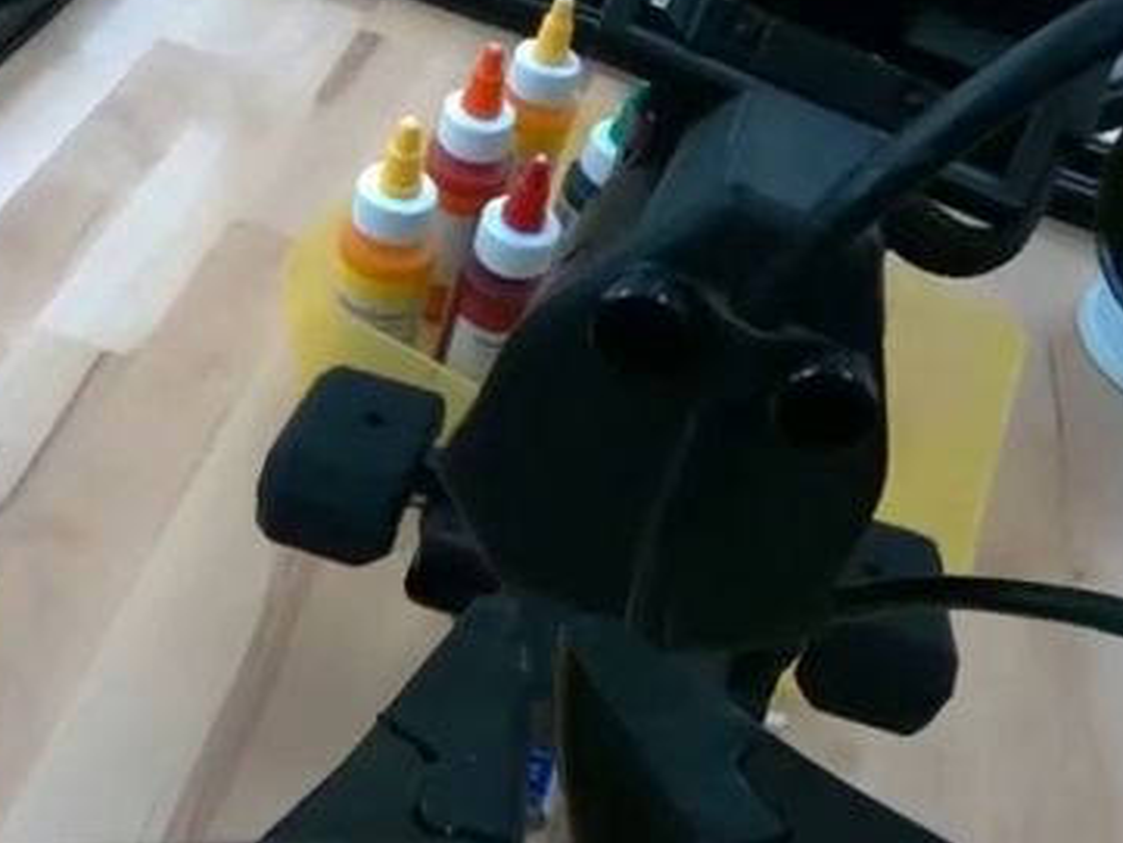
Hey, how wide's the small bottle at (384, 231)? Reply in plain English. That'd be about 30 millimeters.
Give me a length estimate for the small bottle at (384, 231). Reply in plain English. 71 millimeters, roughly.
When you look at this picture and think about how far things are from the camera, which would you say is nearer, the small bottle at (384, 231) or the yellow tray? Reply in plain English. The small bottle is nearer.
